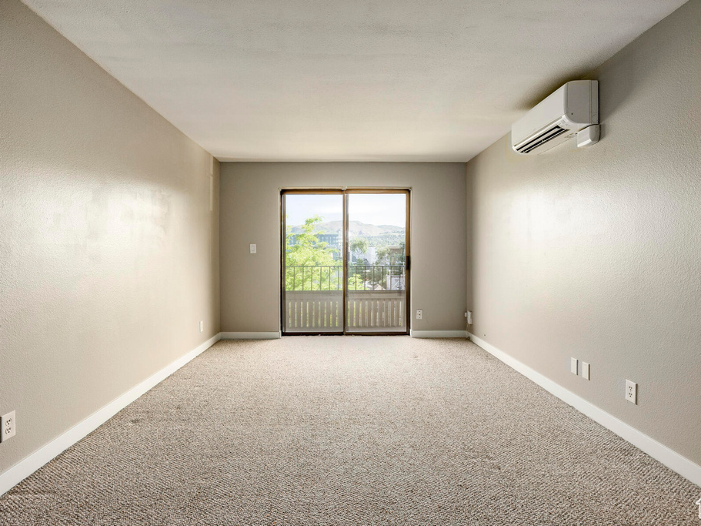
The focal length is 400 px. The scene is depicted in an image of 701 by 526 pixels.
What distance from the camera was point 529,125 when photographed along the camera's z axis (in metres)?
3.04

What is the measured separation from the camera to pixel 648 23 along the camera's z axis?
82.4 inches

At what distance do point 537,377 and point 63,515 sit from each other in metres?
3.26

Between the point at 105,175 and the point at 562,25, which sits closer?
the point at 562,25

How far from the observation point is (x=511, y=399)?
2.99 meters

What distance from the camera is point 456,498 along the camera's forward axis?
5.65 feet

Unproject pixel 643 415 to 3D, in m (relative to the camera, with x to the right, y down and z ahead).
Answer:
(1.58, 0.82, 2.22)

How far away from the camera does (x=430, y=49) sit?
7.50ft

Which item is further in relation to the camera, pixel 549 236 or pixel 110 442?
pixel 549 236

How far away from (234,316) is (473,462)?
12.2ft

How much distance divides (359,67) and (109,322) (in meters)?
2.28

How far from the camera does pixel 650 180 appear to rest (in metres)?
2.15

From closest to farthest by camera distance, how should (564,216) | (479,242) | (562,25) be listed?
(562,25)
(564,216)
(479,242)

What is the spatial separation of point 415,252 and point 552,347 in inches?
90.9

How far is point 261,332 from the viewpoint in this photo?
5.10 m

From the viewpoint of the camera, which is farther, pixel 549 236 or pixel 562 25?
pixel 549 236

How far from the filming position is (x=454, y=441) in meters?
2.26

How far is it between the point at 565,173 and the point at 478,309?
2267 millimetres

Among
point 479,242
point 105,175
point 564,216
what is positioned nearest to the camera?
point 105,175

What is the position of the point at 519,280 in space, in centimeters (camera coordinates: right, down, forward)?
(155, 16, 373)

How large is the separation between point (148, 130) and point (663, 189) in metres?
3.37

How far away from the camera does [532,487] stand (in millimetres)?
1822

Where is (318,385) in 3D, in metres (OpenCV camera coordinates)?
(-0.26, 1.00, 3.25)
